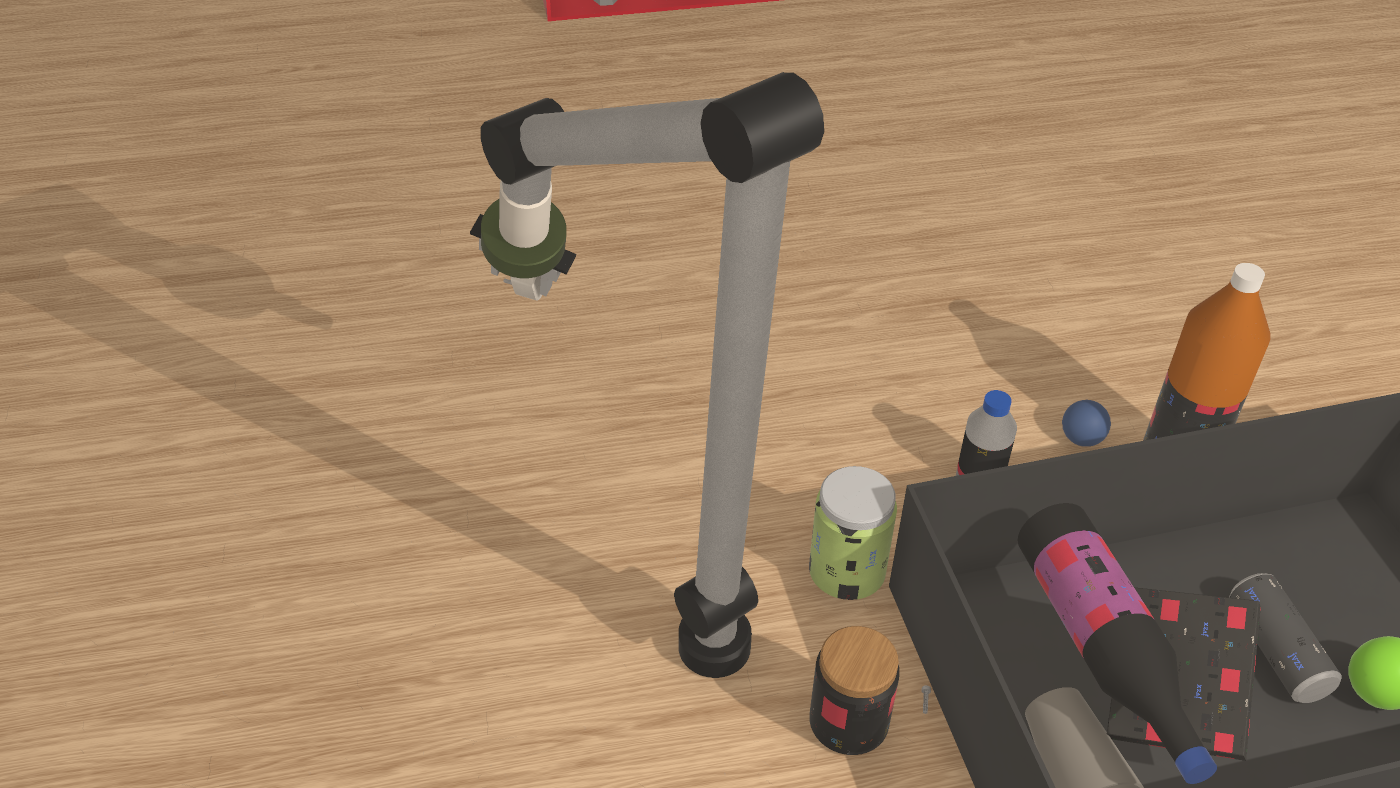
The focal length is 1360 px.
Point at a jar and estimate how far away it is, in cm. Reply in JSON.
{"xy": [852, 532], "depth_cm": 140.4}
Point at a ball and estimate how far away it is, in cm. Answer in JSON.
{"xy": [1086, 423], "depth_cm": 161.4}
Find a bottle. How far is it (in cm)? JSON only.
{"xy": [988, 435], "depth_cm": 152.8}
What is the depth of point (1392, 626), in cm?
146.6
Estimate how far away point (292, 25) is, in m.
2.33
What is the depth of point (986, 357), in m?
1.76
